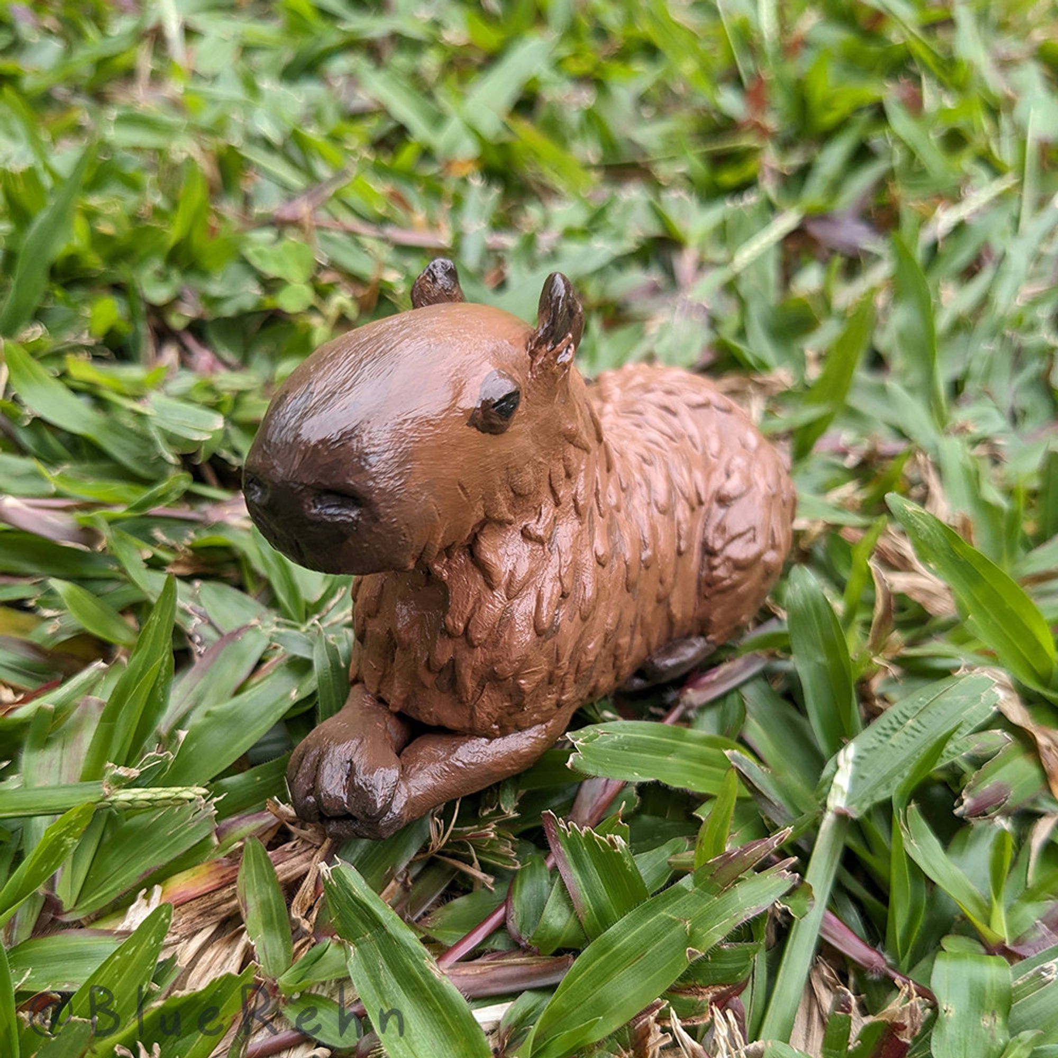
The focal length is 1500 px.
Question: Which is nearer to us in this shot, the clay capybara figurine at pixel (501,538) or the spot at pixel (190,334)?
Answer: The clay capybara figurine at pixel (501,538).

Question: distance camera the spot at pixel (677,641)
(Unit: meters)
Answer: Approximately 0.223 m.

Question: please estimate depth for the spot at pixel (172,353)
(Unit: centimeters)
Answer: Approximately 26.9 cm.

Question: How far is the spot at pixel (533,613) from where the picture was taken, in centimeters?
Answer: Approximately 18.6 cm.

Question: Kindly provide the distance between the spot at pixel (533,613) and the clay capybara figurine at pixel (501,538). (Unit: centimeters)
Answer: Approximately 1.0 cm.

